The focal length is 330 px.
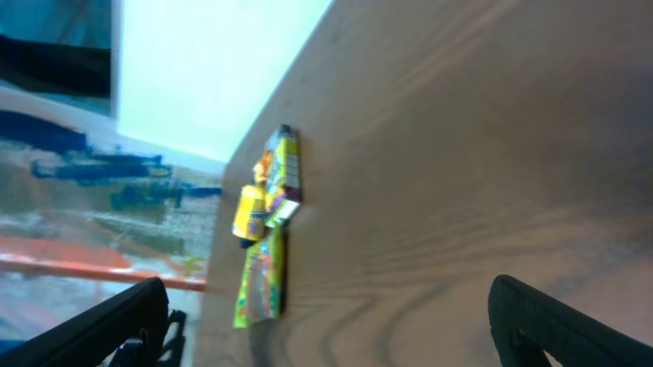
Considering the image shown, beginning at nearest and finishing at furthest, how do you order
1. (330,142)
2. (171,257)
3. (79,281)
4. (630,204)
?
(630,204) < (330,142) < (79,281) < (171,257)

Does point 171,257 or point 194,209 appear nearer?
point 171,257

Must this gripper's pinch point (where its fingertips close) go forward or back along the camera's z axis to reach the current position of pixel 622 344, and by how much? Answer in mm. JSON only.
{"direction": "back", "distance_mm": 35}

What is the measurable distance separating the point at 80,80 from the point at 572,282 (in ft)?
3.549

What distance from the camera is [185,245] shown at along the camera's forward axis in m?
1.006

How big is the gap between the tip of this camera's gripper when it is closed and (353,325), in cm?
24.6

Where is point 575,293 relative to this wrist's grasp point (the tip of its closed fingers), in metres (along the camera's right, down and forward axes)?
(0.129, 0.022, 0.072)

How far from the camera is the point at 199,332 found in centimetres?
85.9

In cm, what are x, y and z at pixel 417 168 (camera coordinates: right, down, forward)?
(8.3, -1.2, 29.3)

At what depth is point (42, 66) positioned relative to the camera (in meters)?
0.833

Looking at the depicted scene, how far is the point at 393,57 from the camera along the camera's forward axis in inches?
14.62

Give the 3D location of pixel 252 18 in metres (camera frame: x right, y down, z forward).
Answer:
(-0.143, -0.330, 0.666)

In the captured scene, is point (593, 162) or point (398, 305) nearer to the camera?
point (593, 162)

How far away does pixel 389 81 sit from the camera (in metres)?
0.368

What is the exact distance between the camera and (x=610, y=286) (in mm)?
156

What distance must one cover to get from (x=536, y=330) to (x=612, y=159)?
0.481 ft

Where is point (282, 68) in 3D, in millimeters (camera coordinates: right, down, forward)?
(-96, -264, 770)

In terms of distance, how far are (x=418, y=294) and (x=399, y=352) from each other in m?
0.049

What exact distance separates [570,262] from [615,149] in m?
0.062

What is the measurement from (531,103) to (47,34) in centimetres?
97.6

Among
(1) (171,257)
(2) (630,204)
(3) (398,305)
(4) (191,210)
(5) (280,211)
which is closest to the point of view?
(2) (630,204)

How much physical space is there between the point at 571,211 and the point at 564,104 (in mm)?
65

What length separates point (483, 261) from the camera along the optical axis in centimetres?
21.6

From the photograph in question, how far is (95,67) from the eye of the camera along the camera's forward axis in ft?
2.700

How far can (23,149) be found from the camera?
890mm

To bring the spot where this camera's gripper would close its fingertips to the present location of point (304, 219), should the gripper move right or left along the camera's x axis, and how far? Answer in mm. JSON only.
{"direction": "left", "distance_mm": 27}
